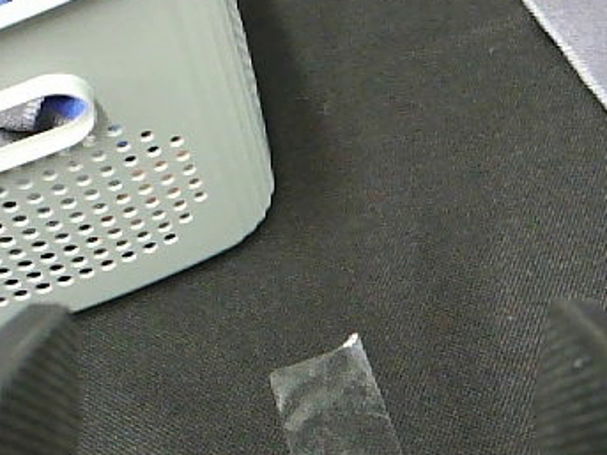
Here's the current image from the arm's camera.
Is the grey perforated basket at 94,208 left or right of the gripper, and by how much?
0.087 meters to the left

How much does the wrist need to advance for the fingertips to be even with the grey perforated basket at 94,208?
0.238 meters

